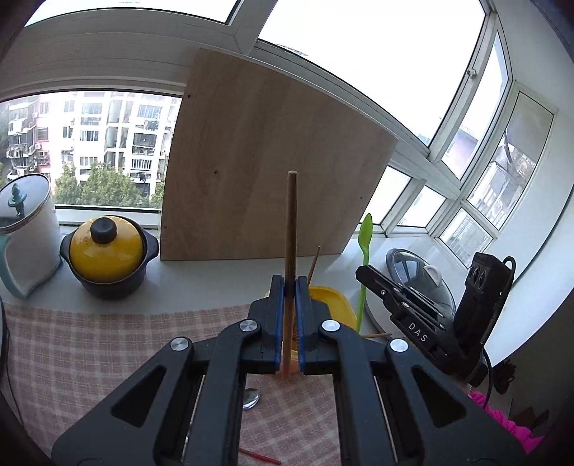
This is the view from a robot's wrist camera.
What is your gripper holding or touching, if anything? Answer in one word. Stick
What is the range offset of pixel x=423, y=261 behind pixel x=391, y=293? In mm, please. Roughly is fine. That's about 368mm.
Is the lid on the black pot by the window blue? No, it's yellow.
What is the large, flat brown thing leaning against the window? A wooden board
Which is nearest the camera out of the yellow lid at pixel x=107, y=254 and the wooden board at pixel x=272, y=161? Going with the yellow lid.
